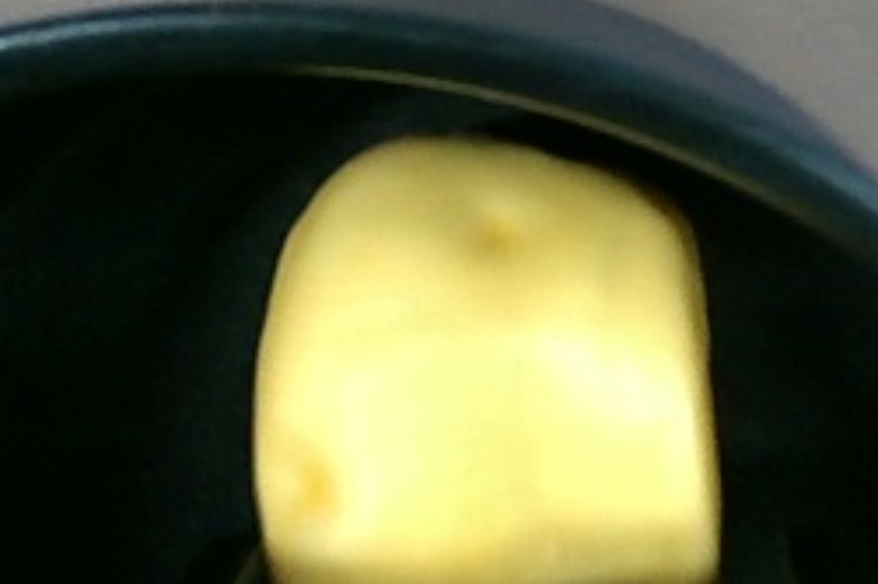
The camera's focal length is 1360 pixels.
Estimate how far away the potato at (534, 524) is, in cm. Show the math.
Actual size ≈ 5.0 cm
Endpoints: (260, 543), (721, 512)
Size in pixels = √((721 - 260)² + (543 - 512)²) = 462 px
Depth = focal length × actual size / size in pixels = 1360 × 5.0 / 462 = 14.7 cm
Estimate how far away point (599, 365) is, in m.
0.142
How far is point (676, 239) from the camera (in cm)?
15.2
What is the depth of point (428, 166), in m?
0.151
